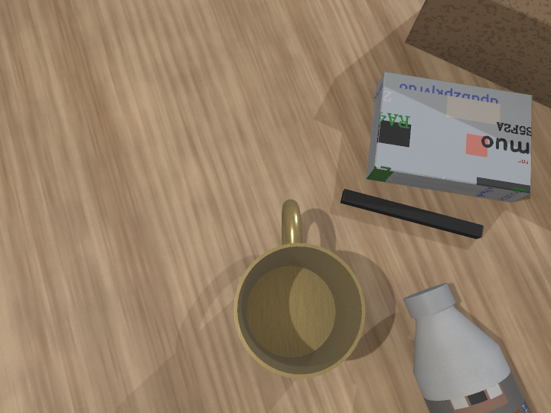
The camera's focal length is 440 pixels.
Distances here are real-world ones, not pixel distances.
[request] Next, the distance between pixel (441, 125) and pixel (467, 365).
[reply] 0.17 metres
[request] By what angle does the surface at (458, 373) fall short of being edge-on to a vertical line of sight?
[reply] 66 deg
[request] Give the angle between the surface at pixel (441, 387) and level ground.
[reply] 49 deg
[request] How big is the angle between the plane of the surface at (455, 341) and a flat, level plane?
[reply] 27 deg
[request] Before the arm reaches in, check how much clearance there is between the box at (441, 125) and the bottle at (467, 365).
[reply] 0.07 metres
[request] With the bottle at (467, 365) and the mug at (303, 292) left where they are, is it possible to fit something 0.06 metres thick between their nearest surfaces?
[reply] no
